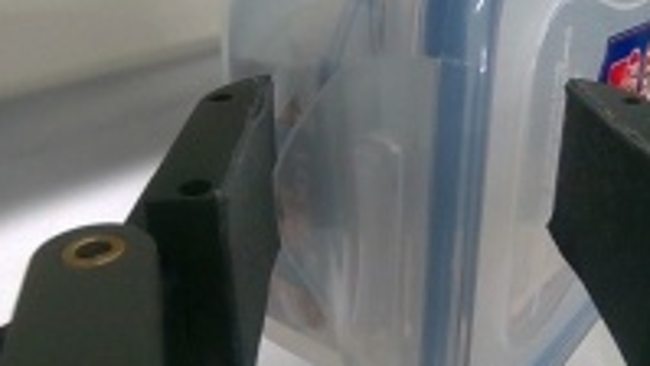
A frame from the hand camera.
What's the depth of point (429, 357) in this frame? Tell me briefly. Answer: Along the camera's viewing axis, point (429, 357) is 113 mm out.
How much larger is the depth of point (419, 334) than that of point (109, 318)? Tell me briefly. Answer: The extra depth of point (419, 334) over point (109, 318) is 47 mm.
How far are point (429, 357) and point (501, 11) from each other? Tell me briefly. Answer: The distance of point (429, 357) from point (501, 11) is about 55 mm.
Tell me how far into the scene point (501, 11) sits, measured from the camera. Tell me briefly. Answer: The camera depth at point (501, 11) is 95 mm.
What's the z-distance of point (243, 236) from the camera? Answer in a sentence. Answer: The distance from the camera to point (243, 236) comes out to 86 mm.
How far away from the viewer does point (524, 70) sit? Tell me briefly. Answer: Point (524, 70) lies at roughly 106 mm from the camera.
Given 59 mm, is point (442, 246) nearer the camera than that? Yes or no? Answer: no
